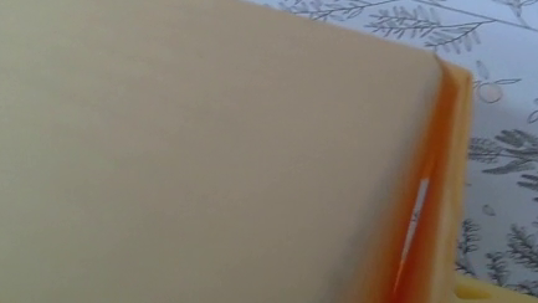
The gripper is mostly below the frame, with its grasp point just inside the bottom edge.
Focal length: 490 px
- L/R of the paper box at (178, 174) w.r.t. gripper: Left
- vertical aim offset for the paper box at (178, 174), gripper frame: 30 mm up
